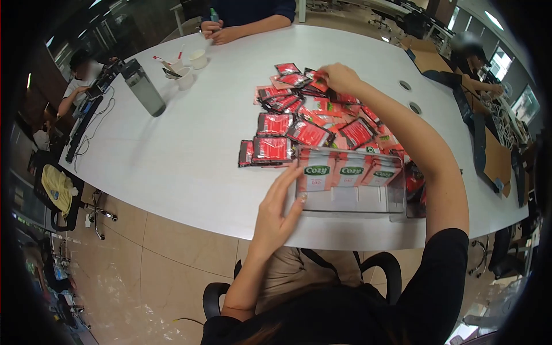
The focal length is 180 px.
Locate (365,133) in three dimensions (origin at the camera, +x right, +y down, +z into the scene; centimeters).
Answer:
(20.1, -8.8, 37.2)

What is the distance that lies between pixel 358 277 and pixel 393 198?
299 millimetres

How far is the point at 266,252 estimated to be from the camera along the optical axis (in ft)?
0.883

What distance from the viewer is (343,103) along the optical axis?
420mm

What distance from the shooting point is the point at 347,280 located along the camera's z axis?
40.7cm

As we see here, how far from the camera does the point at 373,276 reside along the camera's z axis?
0.863 m

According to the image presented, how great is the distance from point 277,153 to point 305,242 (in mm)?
184

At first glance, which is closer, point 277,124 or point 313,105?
point 277,124

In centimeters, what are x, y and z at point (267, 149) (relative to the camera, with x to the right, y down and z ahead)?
(-2.5, -4.6, 36.1)

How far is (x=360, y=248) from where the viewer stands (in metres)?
0.294

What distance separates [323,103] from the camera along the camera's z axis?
42.3cm

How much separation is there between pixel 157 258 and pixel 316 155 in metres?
1.302

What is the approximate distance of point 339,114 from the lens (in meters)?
0.405

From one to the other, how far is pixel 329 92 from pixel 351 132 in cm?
13.8

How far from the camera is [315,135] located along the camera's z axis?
0.367 meters

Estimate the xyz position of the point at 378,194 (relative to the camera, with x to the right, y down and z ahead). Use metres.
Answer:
(0.211, 0.049, 0.333)

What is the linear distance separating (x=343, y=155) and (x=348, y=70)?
20.1cm

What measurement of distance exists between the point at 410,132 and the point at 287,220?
0.236 m

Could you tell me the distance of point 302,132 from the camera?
37.0cm
